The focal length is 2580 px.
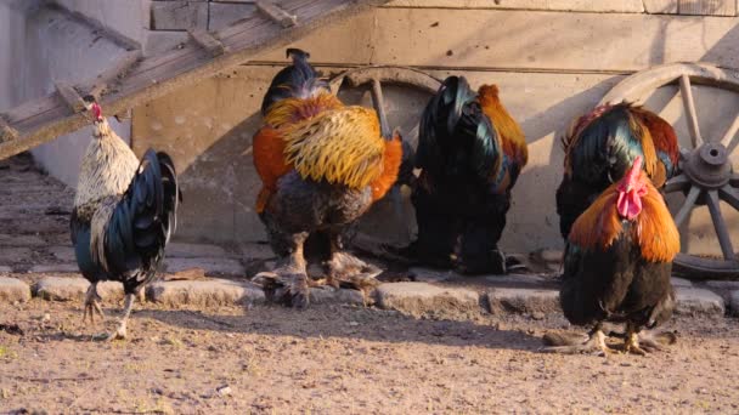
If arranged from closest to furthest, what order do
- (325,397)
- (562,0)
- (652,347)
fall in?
1. (325,397)
2. (652,347)
3. (562,0)

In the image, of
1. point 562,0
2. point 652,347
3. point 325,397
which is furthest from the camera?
point 562,0

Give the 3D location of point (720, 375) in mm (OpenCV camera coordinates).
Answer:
(1871, 898, 13789)

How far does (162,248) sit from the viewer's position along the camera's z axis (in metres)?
13.6

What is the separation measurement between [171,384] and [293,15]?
14.6 feet

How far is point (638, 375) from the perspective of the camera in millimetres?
13609

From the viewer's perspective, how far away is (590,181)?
16.2m

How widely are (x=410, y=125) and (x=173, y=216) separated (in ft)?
18.4

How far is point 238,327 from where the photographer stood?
1498 centimetres

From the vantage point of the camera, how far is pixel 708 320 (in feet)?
53.1

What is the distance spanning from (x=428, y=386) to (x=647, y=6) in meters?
6.49

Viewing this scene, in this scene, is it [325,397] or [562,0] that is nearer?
[325,397]

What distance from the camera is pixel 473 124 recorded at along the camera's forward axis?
648 inches

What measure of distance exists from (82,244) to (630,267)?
9.62 ft

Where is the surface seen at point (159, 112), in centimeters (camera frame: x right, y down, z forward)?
(-147, -67, 1806)

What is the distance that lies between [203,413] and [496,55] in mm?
7464

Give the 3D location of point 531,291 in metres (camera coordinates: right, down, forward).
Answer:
(1.03, 0.54, 16.47)

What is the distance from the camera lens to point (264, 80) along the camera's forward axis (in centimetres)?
1820

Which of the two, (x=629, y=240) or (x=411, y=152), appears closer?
(x=629, y=240)

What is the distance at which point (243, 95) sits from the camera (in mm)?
18187

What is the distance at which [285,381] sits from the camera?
12750mm

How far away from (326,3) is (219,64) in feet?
2.96

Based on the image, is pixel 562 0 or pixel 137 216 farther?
pixel 562 0
